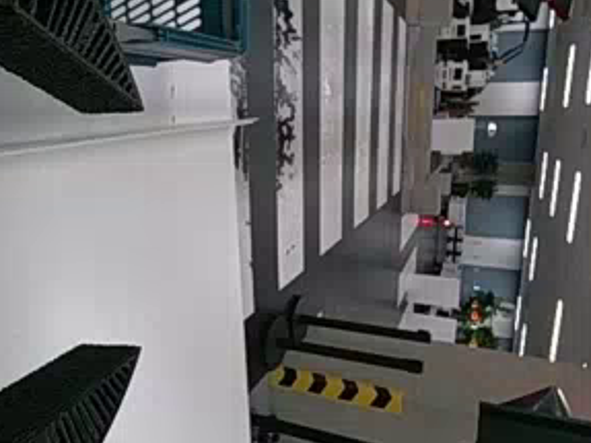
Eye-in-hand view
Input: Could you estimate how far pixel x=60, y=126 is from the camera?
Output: I'd estimate 16.0 in.
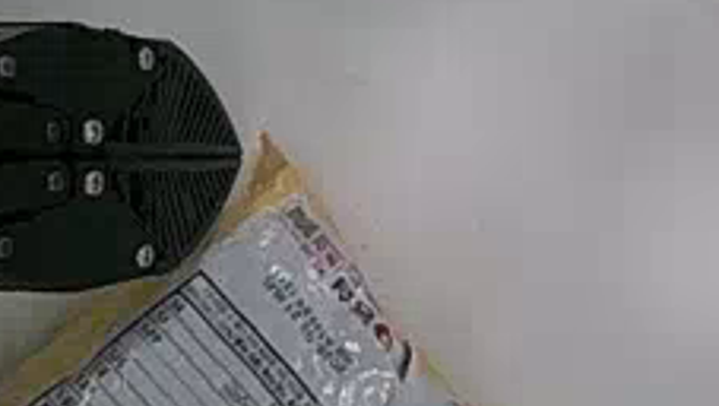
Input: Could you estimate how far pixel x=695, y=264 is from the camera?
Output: I'd estimate 17.5 in.
